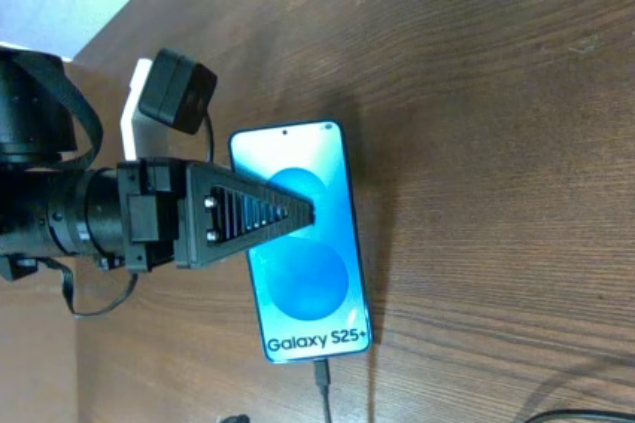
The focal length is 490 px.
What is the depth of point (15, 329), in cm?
80.7
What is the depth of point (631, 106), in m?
0.22
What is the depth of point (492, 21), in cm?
27.4
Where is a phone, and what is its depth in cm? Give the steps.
Location: (292, 155)
Edge pixels: (284, 125), (320, 356)
Size in the image = sqrt((320 - 284)^2 + (356 - 125)^2) = 234 px
Actual size: about 15.4 cm
Depth = focal length * actual size / size in the image = 490 * 15.4 / 234 = 32.2 cm
